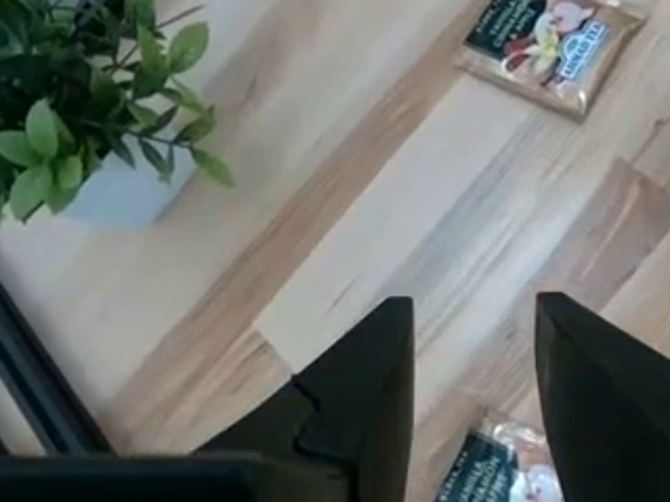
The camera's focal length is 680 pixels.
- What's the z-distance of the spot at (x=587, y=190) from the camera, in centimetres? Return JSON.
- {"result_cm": 30.6}
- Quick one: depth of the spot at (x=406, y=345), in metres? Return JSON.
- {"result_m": 0.089}
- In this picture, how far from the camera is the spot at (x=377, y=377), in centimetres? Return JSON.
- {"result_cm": 7.7}
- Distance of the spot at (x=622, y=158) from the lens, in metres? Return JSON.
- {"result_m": 0.301}
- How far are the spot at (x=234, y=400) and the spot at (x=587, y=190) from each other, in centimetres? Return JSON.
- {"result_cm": 20.9}
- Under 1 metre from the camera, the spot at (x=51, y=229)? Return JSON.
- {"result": true}
